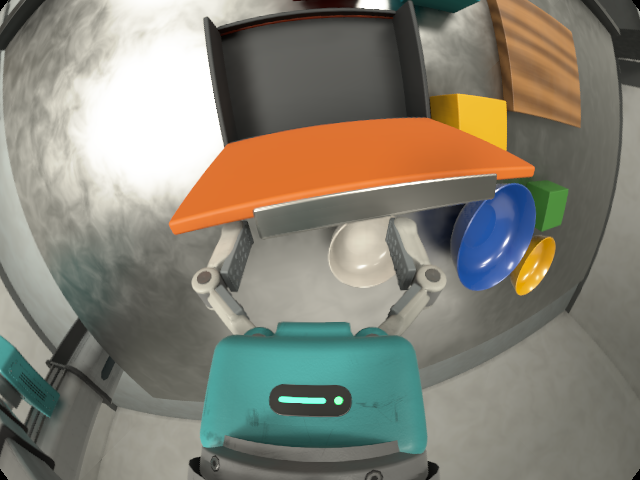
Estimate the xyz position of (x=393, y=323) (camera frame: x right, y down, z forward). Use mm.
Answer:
(26, 29, 77)

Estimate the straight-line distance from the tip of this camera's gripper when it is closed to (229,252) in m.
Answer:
0.046

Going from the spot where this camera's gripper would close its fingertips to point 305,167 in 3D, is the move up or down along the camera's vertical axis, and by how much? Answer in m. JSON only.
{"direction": "up", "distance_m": 0.032}

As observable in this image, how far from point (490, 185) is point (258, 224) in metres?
0.122

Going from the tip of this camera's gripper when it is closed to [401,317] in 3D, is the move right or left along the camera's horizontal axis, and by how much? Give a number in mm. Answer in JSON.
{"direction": "right", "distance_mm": 29}

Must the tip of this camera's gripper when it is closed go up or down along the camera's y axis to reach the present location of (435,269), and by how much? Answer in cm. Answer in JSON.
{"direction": "down", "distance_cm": 1.8}

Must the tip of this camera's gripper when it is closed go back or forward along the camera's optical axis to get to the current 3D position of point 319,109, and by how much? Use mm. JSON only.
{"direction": "forward", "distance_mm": 125}

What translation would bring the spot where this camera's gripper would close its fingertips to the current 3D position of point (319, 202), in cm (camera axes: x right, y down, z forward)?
(0.1, -1.0, -2.2)

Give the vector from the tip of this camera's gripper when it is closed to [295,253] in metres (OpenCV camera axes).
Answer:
(-0.034, 0.025, 0.213)

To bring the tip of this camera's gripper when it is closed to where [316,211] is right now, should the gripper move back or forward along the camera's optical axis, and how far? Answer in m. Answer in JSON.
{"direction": "back", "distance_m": 0.020}

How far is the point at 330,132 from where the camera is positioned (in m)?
0.179

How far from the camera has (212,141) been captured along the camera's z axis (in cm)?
24.9

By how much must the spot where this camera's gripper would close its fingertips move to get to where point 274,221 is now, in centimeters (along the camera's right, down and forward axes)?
(-1.9, -0.2, -2.0)

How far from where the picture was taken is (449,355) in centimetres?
54.7

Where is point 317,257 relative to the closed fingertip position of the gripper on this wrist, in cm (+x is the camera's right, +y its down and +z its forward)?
(-0.3, 3.1, 22.1)

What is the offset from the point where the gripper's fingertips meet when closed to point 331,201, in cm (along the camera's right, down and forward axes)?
(0.6, -1.0, -2.1)

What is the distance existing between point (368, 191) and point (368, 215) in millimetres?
11

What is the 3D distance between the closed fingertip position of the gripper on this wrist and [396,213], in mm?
40

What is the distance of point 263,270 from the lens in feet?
1.115
